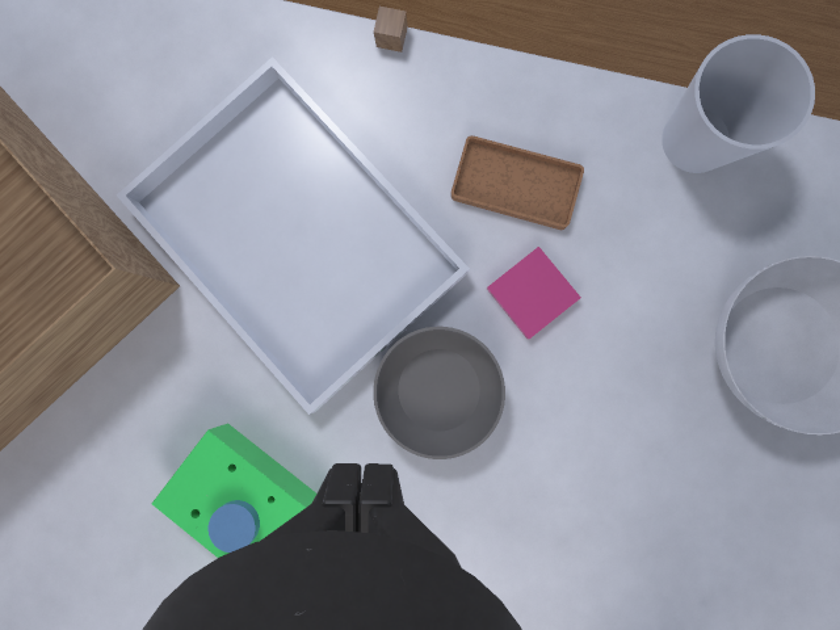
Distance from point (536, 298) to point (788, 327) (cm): 21
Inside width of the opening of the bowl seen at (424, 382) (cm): 10
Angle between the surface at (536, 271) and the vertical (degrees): 90
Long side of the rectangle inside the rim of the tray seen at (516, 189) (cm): 10
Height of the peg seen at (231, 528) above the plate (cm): 1
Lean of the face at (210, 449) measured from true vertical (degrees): 90
